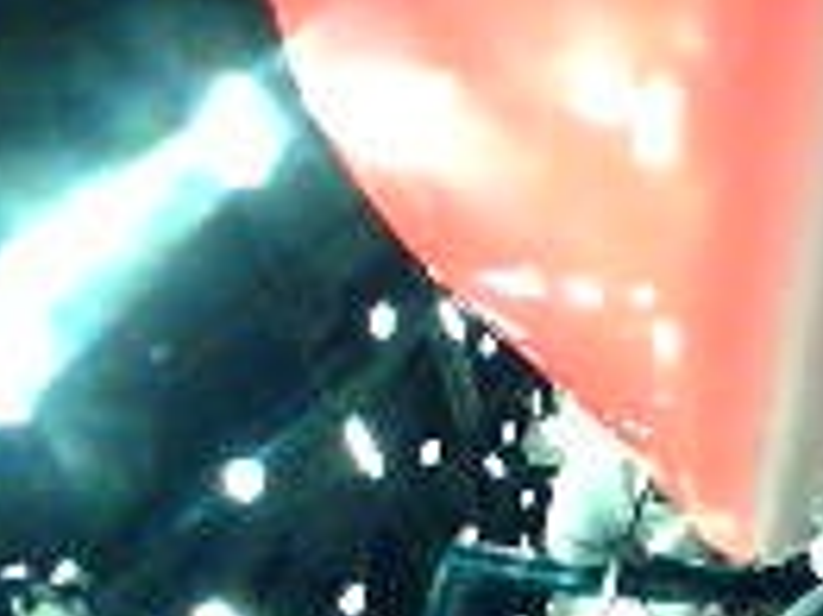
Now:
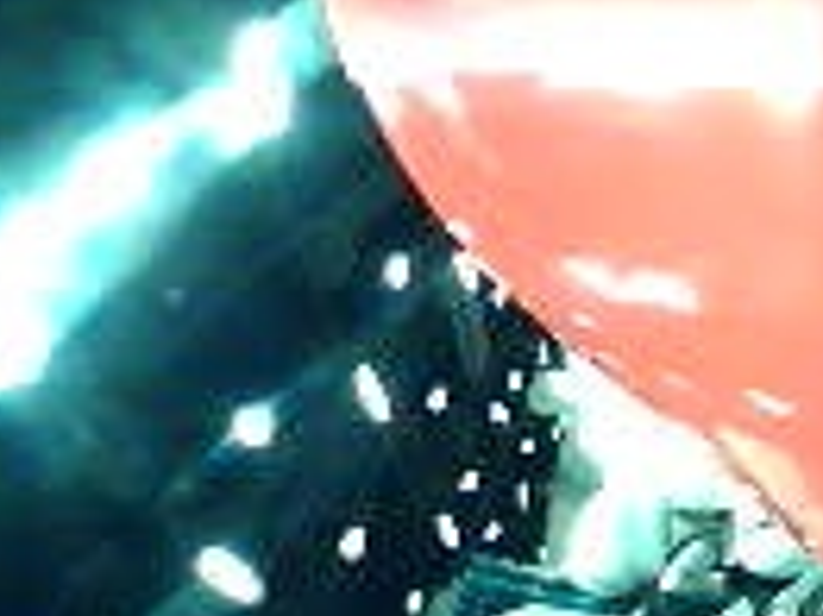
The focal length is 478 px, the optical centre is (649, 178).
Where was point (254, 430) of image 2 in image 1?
[246, 482]
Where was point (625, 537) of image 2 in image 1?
[592, 488]
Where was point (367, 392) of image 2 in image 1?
[359, 444]
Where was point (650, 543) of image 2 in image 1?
[616, 493]
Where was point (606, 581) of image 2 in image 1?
[578, 538]
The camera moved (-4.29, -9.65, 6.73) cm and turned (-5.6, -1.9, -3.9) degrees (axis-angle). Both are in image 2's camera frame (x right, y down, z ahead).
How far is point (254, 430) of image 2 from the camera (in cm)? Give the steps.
Same point in image 1: (246, 482)
Lens distortion: too large to triangulate
Estimated depth ≈ 237.8 cm
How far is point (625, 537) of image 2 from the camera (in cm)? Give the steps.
Same point in image 1: (592, 488)
Lens distortion: too large to triangulate
Estimated depth ≈ 44.8 cm
